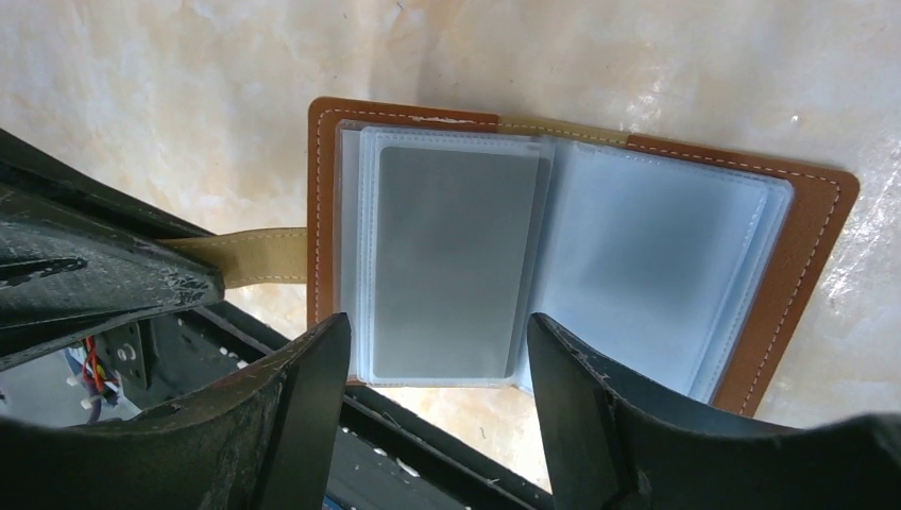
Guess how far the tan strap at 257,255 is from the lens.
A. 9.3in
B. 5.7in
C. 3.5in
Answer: B
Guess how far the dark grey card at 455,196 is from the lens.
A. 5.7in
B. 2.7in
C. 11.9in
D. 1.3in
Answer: A
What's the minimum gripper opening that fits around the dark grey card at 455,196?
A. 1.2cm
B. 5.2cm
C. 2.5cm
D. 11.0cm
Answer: B
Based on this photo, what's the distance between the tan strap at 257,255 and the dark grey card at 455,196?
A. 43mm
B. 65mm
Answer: B
